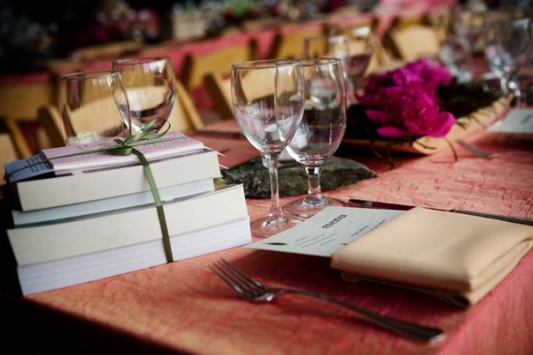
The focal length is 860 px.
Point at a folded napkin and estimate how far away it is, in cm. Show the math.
Position in the image: (438, 253)
Edges: (332, 257), (532, 245)
Span in pixels = √((532 - 332)² + (257 - 245)²) = 200 px
Actual span ≈ 15.8 cm
Depth = focal length · actual span / span in pixels = 860 · 15.8 / 200 = 67.9 cm
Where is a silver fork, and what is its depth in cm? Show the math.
Position in the image: (270, 294)
Edges: (209, 267), (443, 338)
Span in pixels = √((443 - 209)² + (338 - 267)²) = 245 px
Actual span ≈ 19.2 cm
Depth = focal length · actual span / span in pixels = 860 · 19.2 / 245 = 67.4 cm
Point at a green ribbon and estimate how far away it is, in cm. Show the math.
Position in the image: (148, 172)
Edges: (114, 139), (173, 260)
Span in pixels = √((173 - 114)² + (260 - 139)²) = 135 px
Actual span ≈ 12.0 cm
Depth = focal length · actual span / span in pixels = 860 · 12.0 / 135 = 76.4 cm
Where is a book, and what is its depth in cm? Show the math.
Position in the image: (125, 227)
Edges: (13, 249), (244, 202)
Span in pixels = √((244 - 13)² + (249 - 202)²) = 236 px
Actual span ≈ 20.0 cm
Depth = focal length · actual span / span in pixels = 860 · 20.0 / 236 = 72.9 cm
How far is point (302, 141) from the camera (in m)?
0.846
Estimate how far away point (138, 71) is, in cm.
100.7
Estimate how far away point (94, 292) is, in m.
0.712
